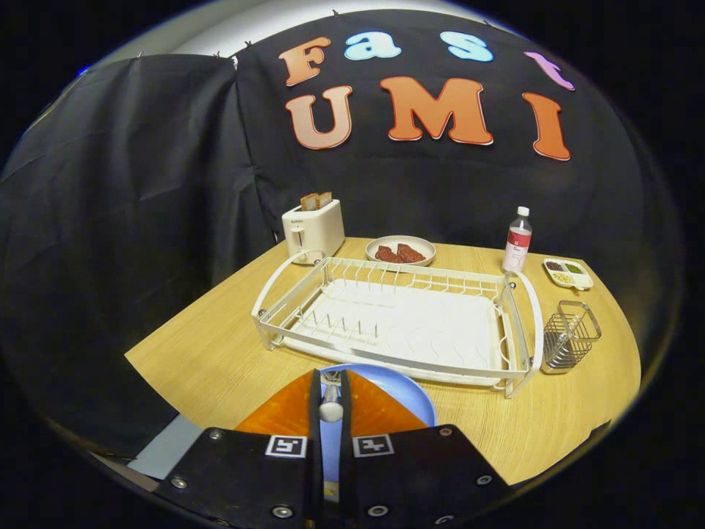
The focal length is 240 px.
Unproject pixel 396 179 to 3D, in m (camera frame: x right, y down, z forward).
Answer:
(0.153, -0.324, 0.750)

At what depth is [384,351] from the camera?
0.325 m

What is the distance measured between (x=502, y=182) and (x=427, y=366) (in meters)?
0.695

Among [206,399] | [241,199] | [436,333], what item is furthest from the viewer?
[241,199]

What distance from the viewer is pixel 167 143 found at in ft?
1.692

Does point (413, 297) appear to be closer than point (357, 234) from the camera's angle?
Yes

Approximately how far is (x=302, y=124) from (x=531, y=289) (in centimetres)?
90.1

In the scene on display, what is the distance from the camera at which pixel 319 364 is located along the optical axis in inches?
12.21

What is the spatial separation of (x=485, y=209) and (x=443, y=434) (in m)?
0.788

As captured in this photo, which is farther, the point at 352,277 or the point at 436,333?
the point at 352,277

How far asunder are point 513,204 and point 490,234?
5.75 inches

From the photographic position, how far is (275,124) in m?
0.757

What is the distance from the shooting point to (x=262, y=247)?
3.159 feet

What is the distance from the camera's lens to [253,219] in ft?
2.960

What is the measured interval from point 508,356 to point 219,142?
1.081m

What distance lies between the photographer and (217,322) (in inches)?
16.08

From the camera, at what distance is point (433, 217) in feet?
2.504

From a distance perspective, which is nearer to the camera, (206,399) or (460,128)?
(206,399)

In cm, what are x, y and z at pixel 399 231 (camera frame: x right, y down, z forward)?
(16.6, -13.3, 83.4)

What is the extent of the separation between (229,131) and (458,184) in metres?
0.864

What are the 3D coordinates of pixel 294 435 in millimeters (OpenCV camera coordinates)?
(-20, 75, 67)

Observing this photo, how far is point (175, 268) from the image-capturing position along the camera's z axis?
66.7cm

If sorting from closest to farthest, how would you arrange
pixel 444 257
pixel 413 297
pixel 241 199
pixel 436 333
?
pixel 436 333 → pixel 413 297 → pixel 444 257 → pixel 241 199
